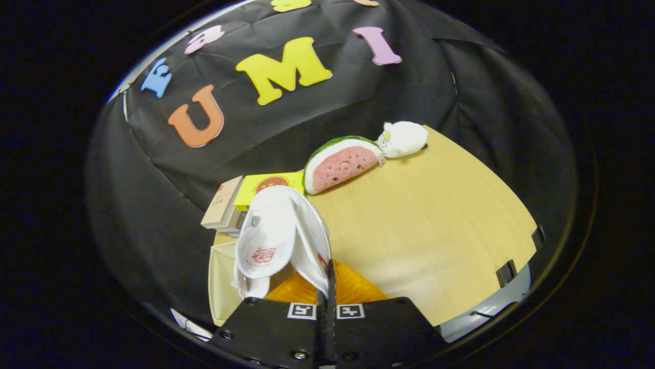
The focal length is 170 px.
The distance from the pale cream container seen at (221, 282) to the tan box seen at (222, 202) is 39.2 cm.
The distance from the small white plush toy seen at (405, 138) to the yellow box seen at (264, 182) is 54.8 cm.
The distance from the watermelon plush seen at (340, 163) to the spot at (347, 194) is 12.3 cm.
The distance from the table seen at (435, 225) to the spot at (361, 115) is 64.8 cm.
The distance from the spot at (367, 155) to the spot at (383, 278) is 42.9 cm.
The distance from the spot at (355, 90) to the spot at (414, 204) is 61.8 cm.
